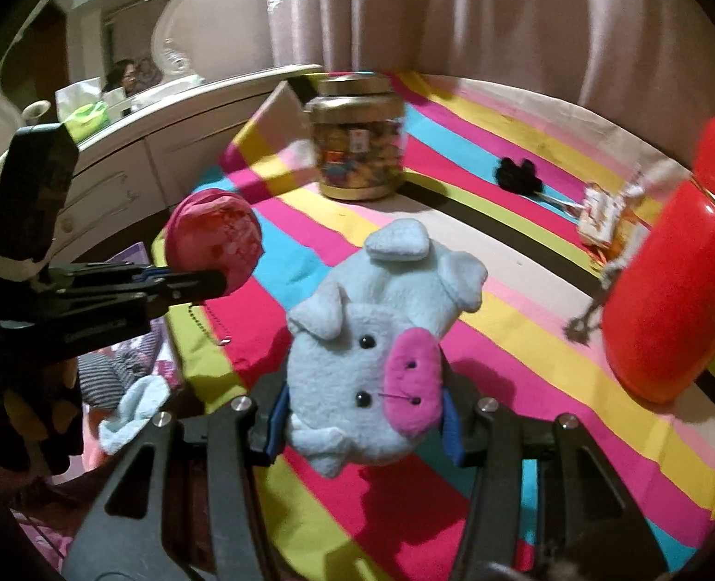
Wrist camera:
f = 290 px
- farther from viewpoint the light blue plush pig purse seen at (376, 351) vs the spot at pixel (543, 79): spot at pixel (543, 79)
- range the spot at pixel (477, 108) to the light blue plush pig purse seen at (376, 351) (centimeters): 57
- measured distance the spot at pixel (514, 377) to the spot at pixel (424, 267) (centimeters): 14
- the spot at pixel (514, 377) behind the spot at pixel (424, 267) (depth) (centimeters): 7
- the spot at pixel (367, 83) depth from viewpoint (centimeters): 29
